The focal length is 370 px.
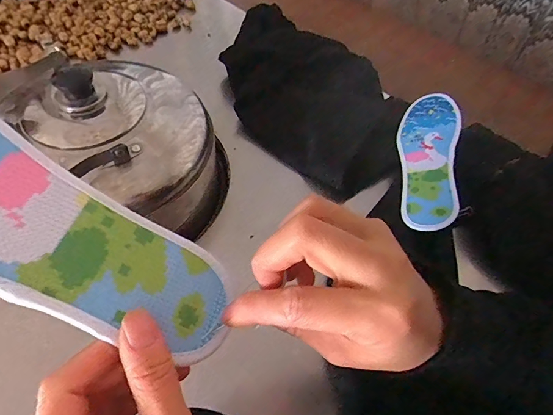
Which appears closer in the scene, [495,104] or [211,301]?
[211,301]

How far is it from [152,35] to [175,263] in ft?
2.006

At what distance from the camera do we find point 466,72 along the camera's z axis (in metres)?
1.158

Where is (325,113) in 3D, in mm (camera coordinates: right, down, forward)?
(71, -138, 538)

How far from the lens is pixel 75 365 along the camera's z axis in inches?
6.00

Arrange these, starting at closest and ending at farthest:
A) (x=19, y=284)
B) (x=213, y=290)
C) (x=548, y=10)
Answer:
(x=19, y=284) → (x=213, y=290) → (x=548, y=10)

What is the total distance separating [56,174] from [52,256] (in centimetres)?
3.9

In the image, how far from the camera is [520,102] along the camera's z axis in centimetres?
108.8

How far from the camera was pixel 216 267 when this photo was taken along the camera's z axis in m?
0.203

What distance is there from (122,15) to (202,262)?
2.112 ft

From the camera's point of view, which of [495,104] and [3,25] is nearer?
[3,25]

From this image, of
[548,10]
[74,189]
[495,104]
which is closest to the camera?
[74,189]

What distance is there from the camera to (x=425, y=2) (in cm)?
109.8

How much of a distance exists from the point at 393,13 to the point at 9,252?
132.7 centimetres

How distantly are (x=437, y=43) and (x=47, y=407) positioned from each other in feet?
4.402

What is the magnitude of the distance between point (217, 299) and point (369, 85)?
0.471 meters

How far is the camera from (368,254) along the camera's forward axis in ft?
0.526

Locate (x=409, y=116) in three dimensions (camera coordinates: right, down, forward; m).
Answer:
(0.193, -0.131, 0.532)

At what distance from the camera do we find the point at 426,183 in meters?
0.448

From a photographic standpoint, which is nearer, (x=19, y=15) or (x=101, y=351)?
(x=101, y=351)

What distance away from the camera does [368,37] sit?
4.283ft

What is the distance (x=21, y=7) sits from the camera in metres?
0.654

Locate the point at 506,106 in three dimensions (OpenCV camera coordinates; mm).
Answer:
(705, -310, 1128)
